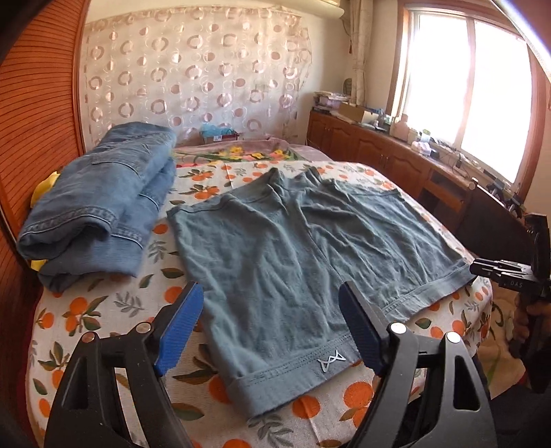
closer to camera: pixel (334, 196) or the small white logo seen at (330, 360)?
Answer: The small white logo seen at (330, 360).
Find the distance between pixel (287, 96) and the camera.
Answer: 189.9cm.
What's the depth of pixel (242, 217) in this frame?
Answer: 27.9cm.
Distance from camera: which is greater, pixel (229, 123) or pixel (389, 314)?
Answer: Pixel (229, 123).
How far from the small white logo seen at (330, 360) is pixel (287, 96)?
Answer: 232.1cm.
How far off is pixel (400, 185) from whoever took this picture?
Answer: 134.4cm.
